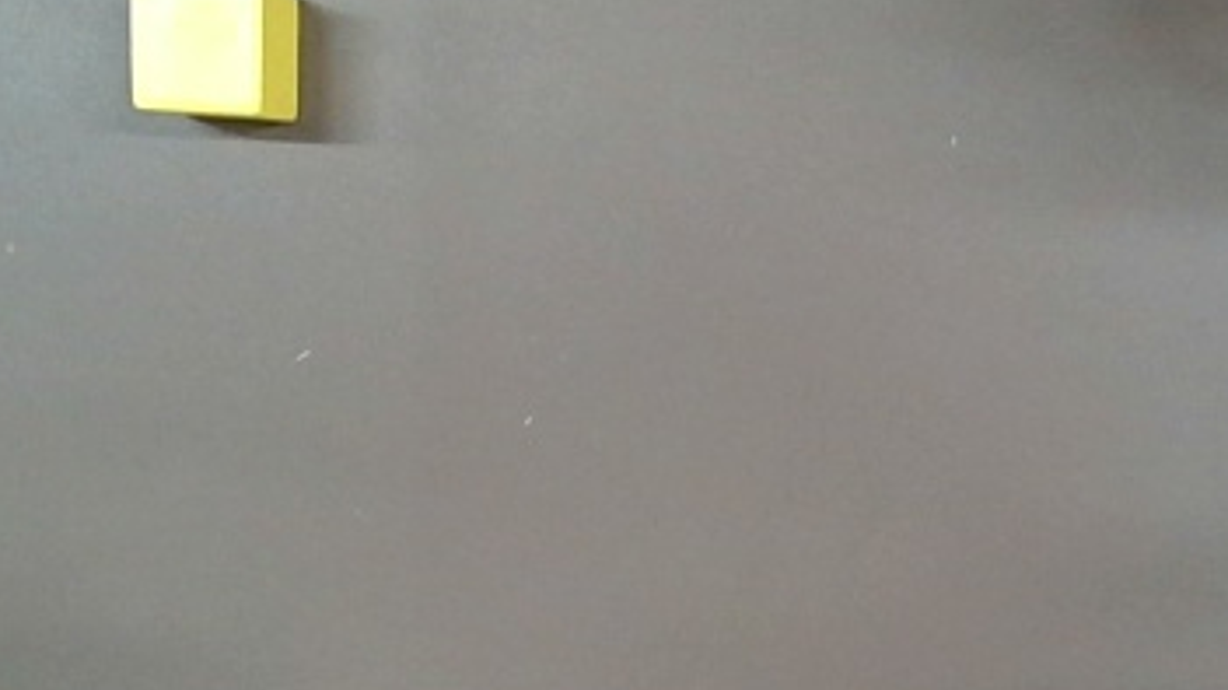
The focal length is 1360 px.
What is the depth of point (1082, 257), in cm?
55.4
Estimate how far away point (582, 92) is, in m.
0.548
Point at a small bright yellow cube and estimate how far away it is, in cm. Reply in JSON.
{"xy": [215, 50], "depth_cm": 50.2}
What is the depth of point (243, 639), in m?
0.597
